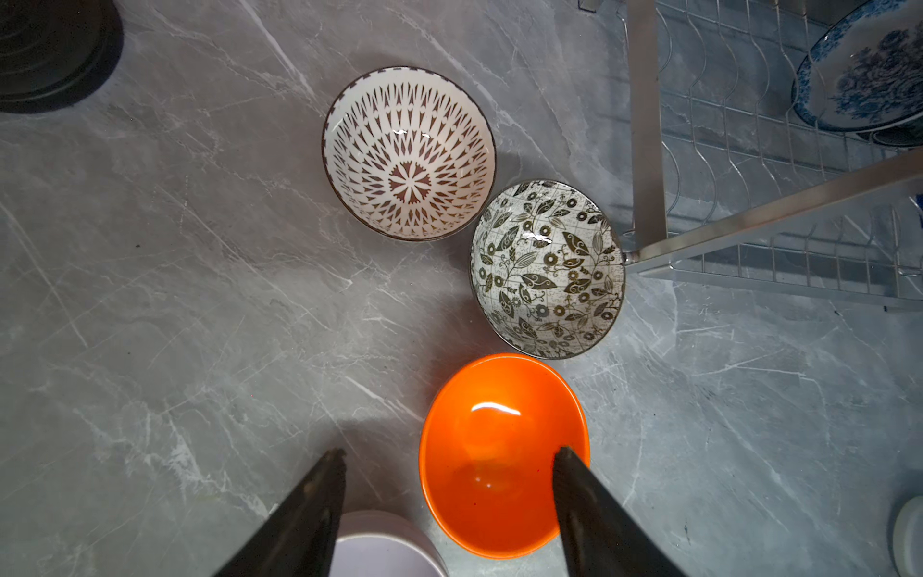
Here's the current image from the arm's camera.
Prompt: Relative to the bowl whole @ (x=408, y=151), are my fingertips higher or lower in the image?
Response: lower

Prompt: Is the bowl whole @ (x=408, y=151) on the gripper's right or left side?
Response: left

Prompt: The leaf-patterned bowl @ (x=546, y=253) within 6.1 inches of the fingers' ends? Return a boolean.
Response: false

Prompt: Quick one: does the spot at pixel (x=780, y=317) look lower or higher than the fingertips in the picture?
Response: higher

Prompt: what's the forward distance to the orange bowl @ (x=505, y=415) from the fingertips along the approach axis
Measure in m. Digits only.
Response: 0.108

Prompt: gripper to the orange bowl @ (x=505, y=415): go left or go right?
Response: right

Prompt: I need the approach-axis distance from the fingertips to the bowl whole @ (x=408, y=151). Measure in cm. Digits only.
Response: 20.9

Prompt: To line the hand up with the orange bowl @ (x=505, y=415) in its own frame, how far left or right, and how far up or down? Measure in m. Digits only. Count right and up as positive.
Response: [0.039, -0.099]

